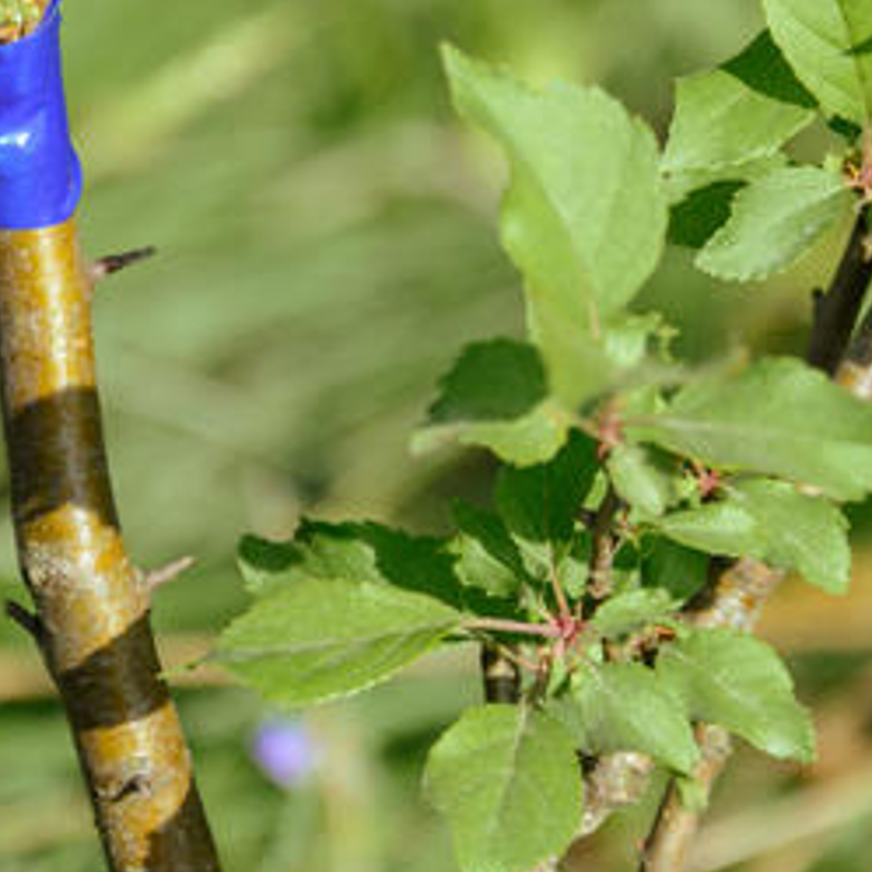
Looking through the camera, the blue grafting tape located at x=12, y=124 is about 58.6 centimetres away.
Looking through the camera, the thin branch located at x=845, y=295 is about 60.0 centimetres away.
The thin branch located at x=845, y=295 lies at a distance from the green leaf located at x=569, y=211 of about 11.1 centimetres.
